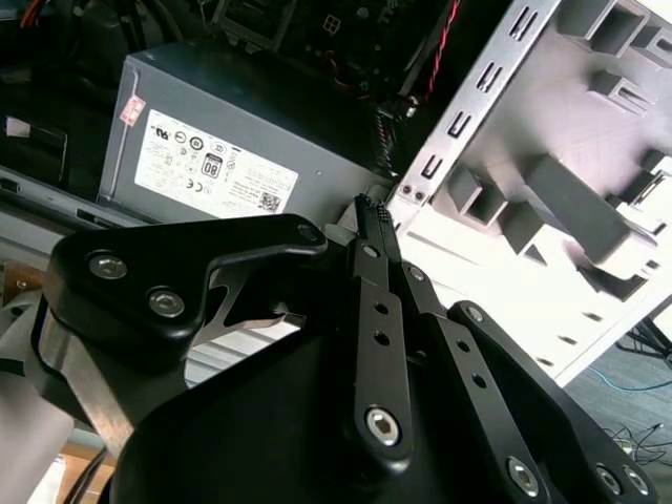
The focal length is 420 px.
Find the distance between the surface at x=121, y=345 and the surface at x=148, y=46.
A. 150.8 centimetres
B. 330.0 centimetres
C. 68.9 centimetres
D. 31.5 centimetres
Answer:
D
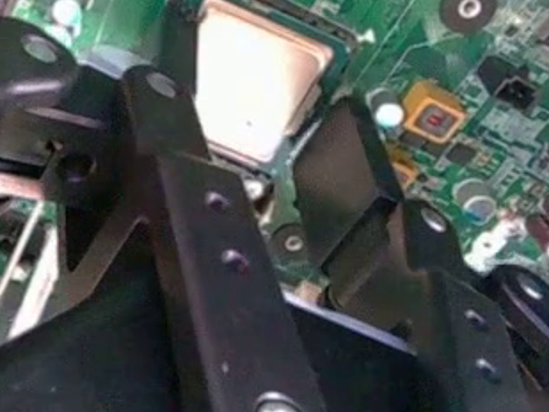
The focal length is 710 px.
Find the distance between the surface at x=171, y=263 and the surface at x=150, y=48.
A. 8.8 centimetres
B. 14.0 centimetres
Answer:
A
